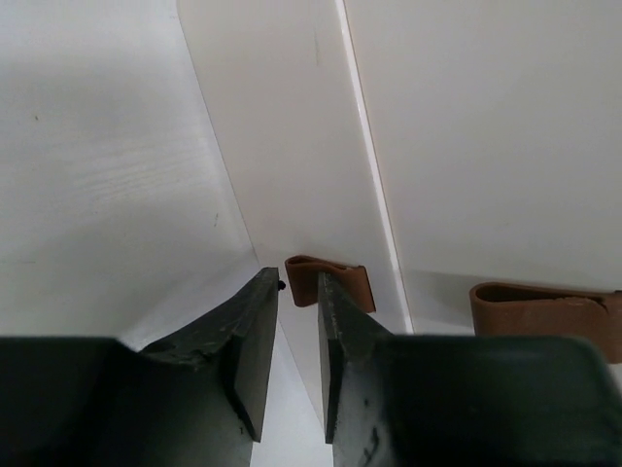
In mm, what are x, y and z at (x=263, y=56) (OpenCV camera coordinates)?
(-16, -61, 129)

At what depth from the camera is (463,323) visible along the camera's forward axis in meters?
0.13

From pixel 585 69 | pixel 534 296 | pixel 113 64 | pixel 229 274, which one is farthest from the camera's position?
pixel 229 274

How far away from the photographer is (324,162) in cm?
13.2

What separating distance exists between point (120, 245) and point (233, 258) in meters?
0.05

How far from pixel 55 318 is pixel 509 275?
0.14 m

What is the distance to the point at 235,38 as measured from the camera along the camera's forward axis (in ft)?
0.44

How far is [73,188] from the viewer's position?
0.409 ft

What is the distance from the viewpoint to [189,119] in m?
0.15

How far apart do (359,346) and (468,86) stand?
70 millimetres

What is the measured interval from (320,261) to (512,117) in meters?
0.08

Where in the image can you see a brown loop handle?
(345,282)

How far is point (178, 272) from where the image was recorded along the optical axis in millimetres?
153

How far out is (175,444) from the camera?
0.06 meters

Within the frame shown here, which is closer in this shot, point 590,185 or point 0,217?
point 590,185

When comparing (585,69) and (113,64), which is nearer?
(585,69)

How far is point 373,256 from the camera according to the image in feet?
0.45

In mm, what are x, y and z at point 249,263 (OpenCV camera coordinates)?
(-29, 12, 179)
